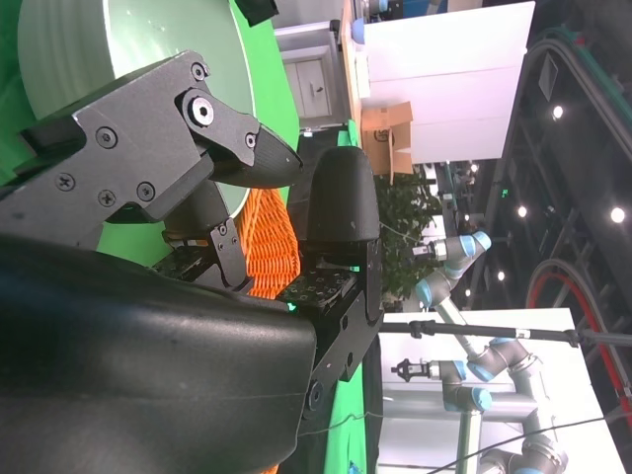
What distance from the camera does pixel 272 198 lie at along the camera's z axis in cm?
45.3

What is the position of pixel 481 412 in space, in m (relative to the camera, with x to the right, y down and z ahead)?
(0.556, 0.613, 1.321)

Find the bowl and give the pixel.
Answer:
(119, 40)

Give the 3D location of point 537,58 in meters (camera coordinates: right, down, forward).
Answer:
(2.452, -2.012, 4.299)

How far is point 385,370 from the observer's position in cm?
157.4

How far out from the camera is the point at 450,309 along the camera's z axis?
5.449ft

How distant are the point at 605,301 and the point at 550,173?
5.152ft

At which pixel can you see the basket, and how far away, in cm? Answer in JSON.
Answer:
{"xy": [269, 248], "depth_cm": 51.6}

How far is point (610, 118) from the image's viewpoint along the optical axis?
122.44 inches

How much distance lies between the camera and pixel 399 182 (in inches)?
179.58

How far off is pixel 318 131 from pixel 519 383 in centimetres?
130.8

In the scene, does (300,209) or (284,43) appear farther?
(284,43)

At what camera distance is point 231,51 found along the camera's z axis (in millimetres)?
325

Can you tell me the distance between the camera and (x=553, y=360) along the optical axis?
1.809 meters

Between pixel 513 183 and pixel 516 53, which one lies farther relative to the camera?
pixel 513 183

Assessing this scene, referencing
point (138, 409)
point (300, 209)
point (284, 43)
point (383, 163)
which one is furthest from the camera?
point (383, 163)

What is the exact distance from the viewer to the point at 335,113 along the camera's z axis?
7.677 ft

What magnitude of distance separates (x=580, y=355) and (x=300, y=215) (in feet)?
5.133

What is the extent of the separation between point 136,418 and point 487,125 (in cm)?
296.2
